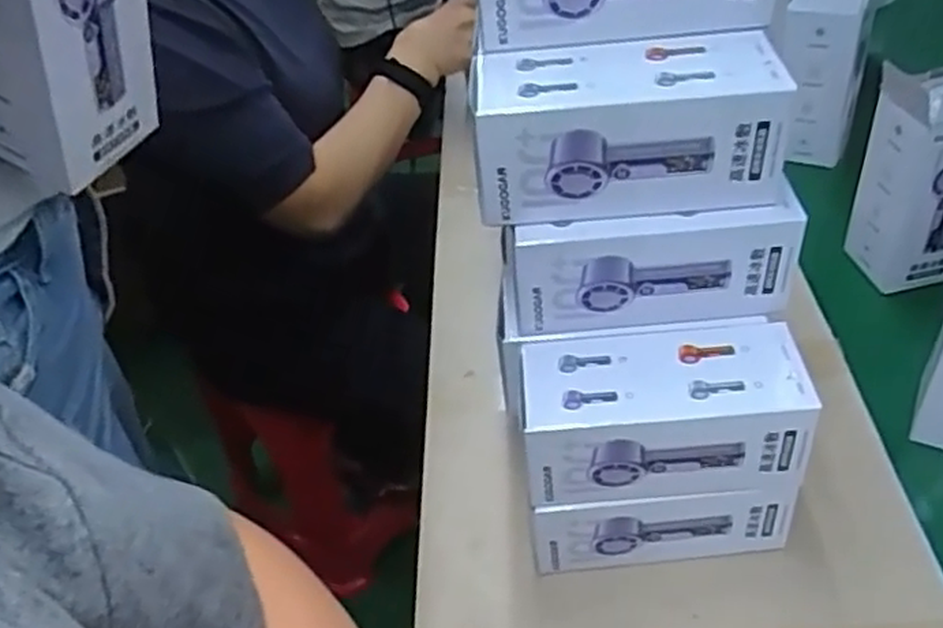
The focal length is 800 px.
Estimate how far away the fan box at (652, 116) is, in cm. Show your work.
Endpoints: (474, 140), (792, 114)
Physical size ≈ 17.6 cm
Size in pixels = sqrt((792 - 474)^2 + (140 - 114)^2) = 319 px
Depth = focal length * physical size / size in pixels = 800 * 17.6 / 319 = 44.1 cm
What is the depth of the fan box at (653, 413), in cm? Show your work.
Endpoints: (522, 427), (819, 398)
Physical size ≈ 17.7 cm
Size in pixels = sqrt((819 - 522)^2 + (427 - 398)^2) = 298 px
Depth = focal length * physical size / size in pixels = 800 * 17.7 / 298 = 47.5 cm
